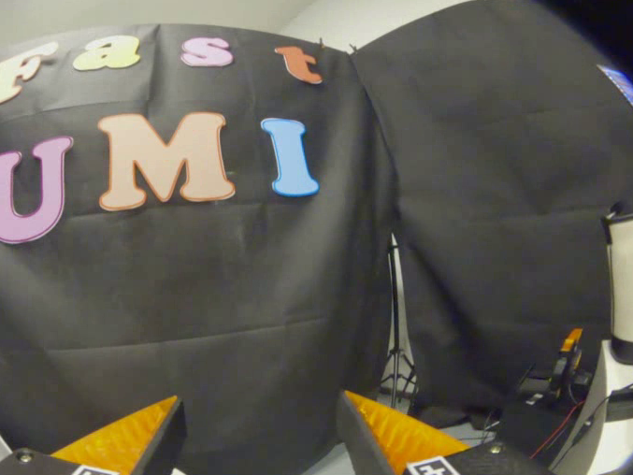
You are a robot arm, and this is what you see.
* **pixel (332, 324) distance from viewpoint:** 88 cm
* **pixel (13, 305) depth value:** 48 cm
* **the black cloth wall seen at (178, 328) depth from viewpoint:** 68 cm
